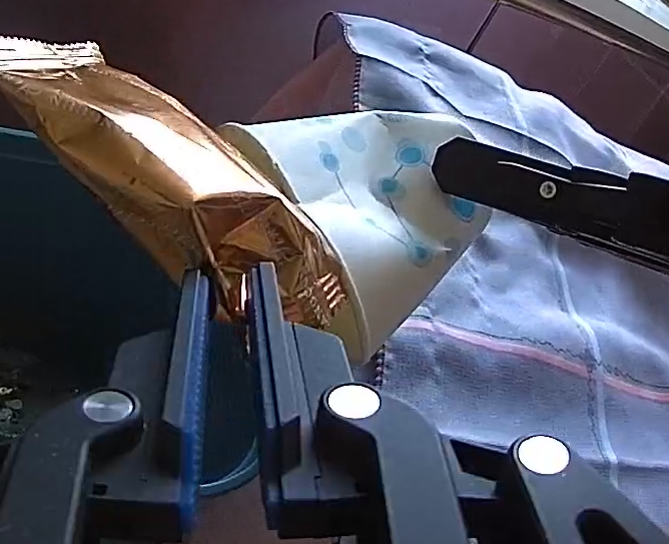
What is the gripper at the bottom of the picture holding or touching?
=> Its jaws are at the crumpled end of a gold foil packet and seem to be gripping it.
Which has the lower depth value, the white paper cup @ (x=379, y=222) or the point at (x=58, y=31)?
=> The white paper cup @ (x=379, y=222).
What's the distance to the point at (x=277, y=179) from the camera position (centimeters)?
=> 18 cm.
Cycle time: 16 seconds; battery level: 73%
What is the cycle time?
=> The cycle time is 16 seconds.
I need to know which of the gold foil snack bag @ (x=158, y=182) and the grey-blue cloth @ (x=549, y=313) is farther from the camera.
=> The grey-blue cloth.
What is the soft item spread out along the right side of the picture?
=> A grey-blue cloth
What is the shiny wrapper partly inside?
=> The shiny wrapper is partly inside a white paper cup with a blue pattern.
